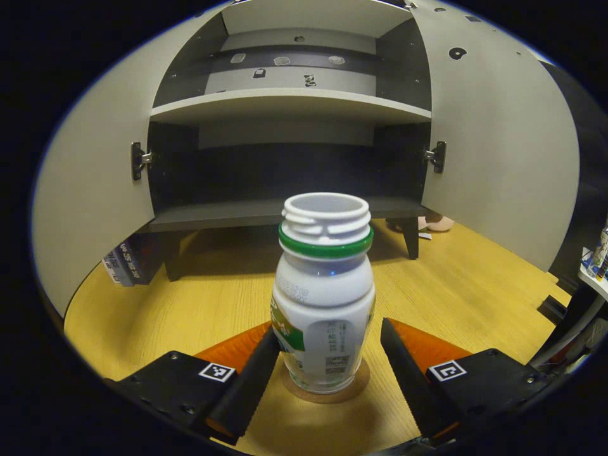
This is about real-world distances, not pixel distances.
The Euclidean distance from pixel column 361, row 267 to pixel column 407, row 342 measures 6.9 cm.
In this photo, of pixel column 407, row 342 and pixel column 289, row 130, the one closer to the camera is pixel column 407, row 342.
Pixel column 325, row 294 lies at a distance from pixel column 292, row 327 of about 3.0 cm.
